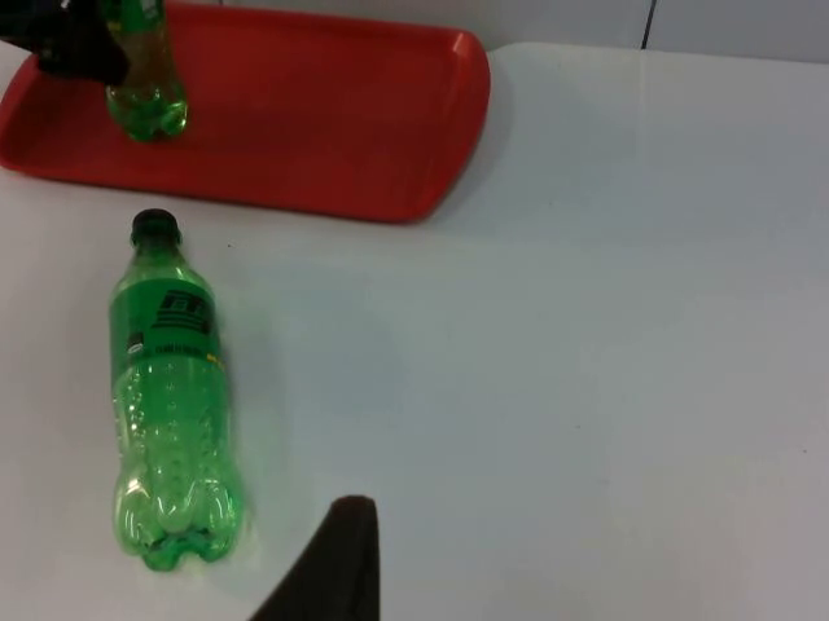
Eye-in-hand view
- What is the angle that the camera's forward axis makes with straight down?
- 41 deg
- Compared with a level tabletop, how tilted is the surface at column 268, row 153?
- 1 deg
